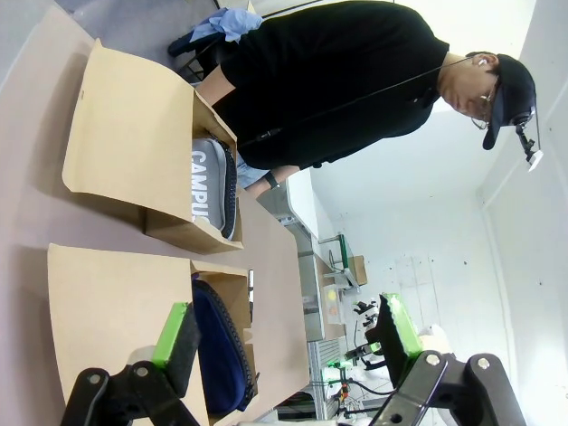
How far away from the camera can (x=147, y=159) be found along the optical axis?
0.387 meters

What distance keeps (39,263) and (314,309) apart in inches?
75.34

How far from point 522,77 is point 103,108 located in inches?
31.73

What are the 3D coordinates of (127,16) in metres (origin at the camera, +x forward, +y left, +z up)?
(1.609, 0.961, 1.216)

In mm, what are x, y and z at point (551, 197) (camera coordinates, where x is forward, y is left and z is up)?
(2221, -2374, 146)

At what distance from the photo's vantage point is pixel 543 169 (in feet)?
7.599

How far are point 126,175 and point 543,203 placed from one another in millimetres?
3262

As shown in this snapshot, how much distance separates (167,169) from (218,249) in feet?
0.697

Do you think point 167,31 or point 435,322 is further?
point 435,322

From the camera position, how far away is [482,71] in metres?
0.600

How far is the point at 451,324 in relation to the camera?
3.058m

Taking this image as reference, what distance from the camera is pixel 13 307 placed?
0.744ft

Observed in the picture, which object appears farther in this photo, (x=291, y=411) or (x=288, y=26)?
(x=291, y=411)

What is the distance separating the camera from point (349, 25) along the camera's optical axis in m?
0.605

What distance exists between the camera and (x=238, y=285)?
576mm

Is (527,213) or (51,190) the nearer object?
(51,190)

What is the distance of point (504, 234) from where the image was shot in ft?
10.089

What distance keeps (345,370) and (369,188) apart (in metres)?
2.249

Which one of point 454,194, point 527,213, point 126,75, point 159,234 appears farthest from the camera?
point 454,194

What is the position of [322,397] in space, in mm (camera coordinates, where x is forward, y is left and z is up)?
(1784, -237, -1130)

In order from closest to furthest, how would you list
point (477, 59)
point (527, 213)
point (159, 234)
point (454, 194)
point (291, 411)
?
1. point (159, 234)
2. point (477, 59)
3. point (291, 411)
4. point (527, 213)
5. point (454, 194)

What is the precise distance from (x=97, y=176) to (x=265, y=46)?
49.2 cm

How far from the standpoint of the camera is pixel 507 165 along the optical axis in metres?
2.952
